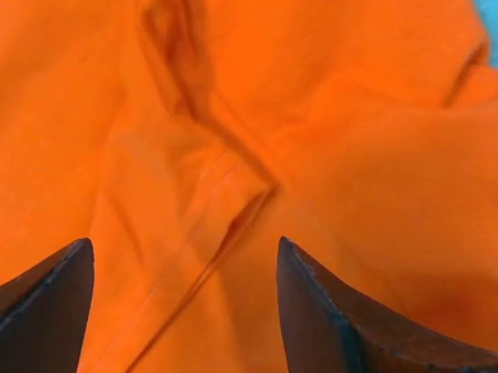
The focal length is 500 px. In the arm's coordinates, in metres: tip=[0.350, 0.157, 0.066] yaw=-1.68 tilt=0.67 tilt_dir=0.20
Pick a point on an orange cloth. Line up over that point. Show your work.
Orange cloth: pixel (178, 74)
Going straight down, the gripper lands at: (210, 217)
Gap right in the picture ≈ -0.013 m
Gap up in the picture ≈ 0.051 m
Picture right, in the arm's axes = (cos(yaw), sin(yaw)) = (cos(-1.68), sin(-1.68)) = (-0.109, -0.994)
Picture up, in the arm's axes = (-sin(yaw), cos(yaw)) = (0.994, -0.109)
Move = gap right × picture right + gap up × picture up = -0.013 × (-0.109, -0.994) + 0.051 × (0.994, -0.109) = (0.052, 0.007) m
New position = tip + move = (0.350, 0.157) + (0.052, 0.007) = (0.402, 0.164) m
Length of the move = √(0.052² + 0.007²) = 0.052 m
Lined up to begin with (within 0.02 m)? 0.052 ≥ 0.02, so no
